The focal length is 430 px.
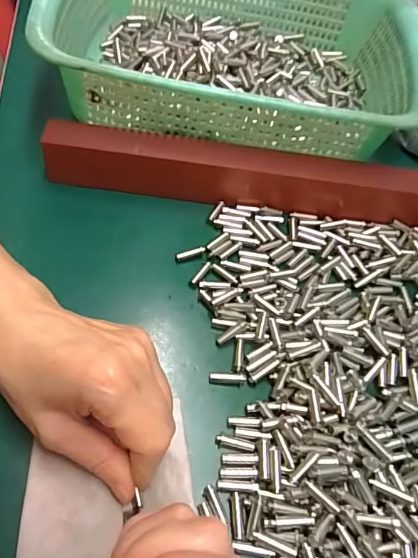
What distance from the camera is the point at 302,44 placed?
1.482ft

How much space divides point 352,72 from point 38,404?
0.416 meters

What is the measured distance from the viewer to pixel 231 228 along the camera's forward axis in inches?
12.64

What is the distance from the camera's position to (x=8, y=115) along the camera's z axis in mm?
365

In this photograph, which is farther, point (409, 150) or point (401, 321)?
point (409, 150)

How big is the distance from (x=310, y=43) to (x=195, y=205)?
0.797ft

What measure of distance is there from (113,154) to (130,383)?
17.8cm

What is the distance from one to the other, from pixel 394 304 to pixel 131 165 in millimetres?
202

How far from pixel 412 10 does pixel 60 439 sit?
0.431m

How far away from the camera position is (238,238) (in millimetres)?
317

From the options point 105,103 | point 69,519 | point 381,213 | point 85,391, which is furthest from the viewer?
point 381,213

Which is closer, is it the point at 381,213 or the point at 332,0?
the point at 381,213

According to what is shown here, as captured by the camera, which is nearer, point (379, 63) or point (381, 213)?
point (381, 213)

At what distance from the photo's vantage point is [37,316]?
0.209m

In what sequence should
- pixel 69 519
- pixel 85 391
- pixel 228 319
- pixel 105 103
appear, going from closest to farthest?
pixel 85 391, pixel 69 519, pixel 228 319, pixel 105 103

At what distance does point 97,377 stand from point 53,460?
71 millimetres

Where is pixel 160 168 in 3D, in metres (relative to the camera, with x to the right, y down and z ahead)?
(-0.036, -0.077, 0.309)

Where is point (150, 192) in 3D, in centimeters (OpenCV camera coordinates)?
(-4.5, -6.5, 32.9)

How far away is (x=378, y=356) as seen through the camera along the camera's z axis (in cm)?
27.4

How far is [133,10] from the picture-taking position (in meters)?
0.438

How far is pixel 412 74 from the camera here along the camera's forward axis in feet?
1.170

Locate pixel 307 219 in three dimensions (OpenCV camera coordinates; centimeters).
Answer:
(7.3, -4.4, 33.7)

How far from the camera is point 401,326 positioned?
0.293 metres
